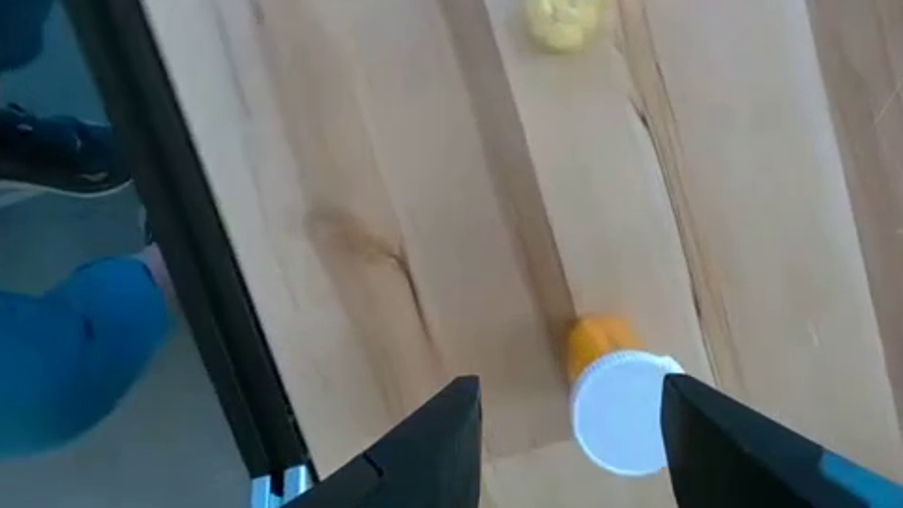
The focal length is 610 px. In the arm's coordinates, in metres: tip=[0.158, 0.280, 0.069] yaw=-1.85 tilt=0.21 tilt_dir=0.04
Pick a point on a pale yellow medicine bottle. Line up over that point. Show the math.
Pale yellow medicine bottle: pixel (559, 19)
Spot straight below the gripper: (576, 314)
Offset right in the picture ~ -0.007 m
Offset up in the picture ~ 0.085 m
Picture right, in the arm's axes = (cos(yaw), sin(yaw)) = (cos(-1.85), sin(-1.85)) = (-0.276, -0.961)
Picture up, in the arm's axes = (-sin(yaw), cos(yaw)) = (0.961, -0.276)
Move = offset right * picture right + offset up * picture up = -0.007 * (-0.276, -0.961) + 0.085 * (0.961, -0.276) = (0.084, -0.017) m
Target = tip + move = (0.158, 0.280) + (0.084, -0.017) = (0.242, 0.263) m
Length of the move = sqrt(0.084**2 + (-0.017)**2) = 0.086 m
Lined up before the move (within 0.02 m)? 0.086 >= 0.02, so no
